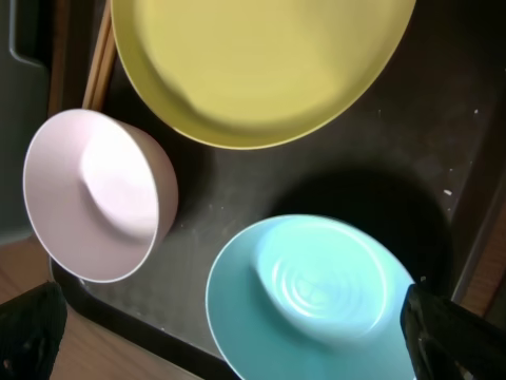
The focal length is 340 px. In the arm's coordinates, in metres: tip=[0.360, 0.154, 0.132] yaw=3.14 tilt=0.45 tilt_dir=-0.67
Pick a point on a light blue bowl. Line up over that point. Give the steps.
Light blue bowl: pixel (285, 339)
Going straight down, the gripper lands at: (300, 219)
Error right in the image ≈ -0.010 m
Error up in the image ≈ -0.089 m
Image right, in the arm's axes = (cos(yaw), sin(yaw)) = (cos(3.14), sin(3.14)) = (-1.000, 0.002)
Image up, in the arm's axes = (-sin(yaw), cos(yaw)) = (-0.002, -1.000)
Move = error right * image right + error up * image up = -0.010 * (-1.000, 0.002) + (-0.089) * (-0.002, -1.000) = (0.010, 0.089) m
New position = tip + move = (0.360, 0.154) + (0.010, 0.089) = (0.370, 0.243) m
Distance to move = sqrt(0.010^2 + 0.089^2) = 0.090 m
Lined up already (within 0.02 m)? 0.090 >= 0.02, so no
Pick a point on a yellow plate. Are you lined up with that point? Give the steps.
Yellow plate: pixel (249, 69)
Going straight down, the gripper lands at: (300, 219)
Error right in the image ≈ -0.039 m
Error up in the image ≈ 0.091 m
Image right, in the arm's axes = (cos(yaw), sin(yaw)) = (cos(3.14), sin(3.14)) = (-1.000, 0.002)
Image up, in the arm's axes = (-sin(yaw), cos(yaw)) = (-0.002, -1.000)
Move = error right * image right + error up * image up = -0.039 * (-1.000, 0.002) + 0.091 * (-0.002, -1.000) = (0.039, -0.091) m
New position = tip + move = (0.360, 0.154) + (0.039, -0.091) = (0.399, 0.063) m
Distance to move = sqrt(0.039^2 + (-0.091)^2) = 0.099 m
Lined up (within 0.02 m)? 0.099 >= 0.02, so no
